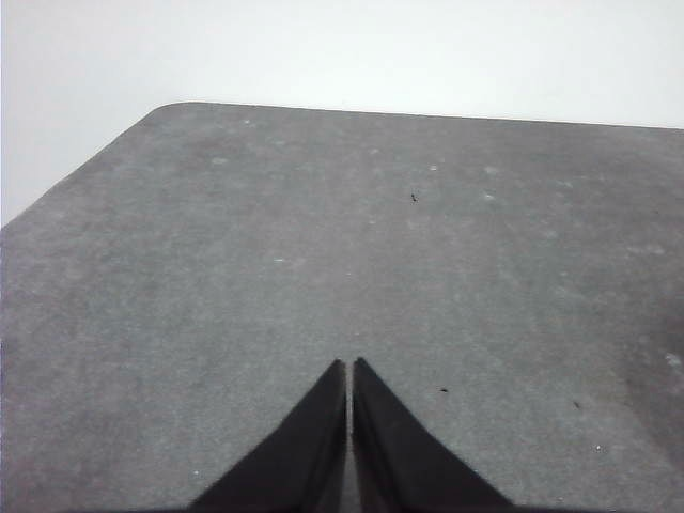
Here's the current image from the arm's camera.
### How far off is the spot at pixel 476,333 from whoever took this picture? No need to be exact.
About 313 millimetres.

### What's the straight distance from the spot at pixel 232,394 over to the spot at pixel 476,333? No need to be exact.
About 155 millimetres.

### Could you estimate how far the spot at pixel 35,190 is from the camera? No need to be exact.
About 773 millimetres.

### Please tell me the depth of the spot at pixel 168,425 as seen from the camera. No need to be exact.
About 245 millimetres.

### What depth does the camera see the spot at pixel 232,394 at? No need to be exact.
About 264 millimetres.

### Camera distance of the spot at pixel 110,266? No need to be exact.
About 360 millimetres.

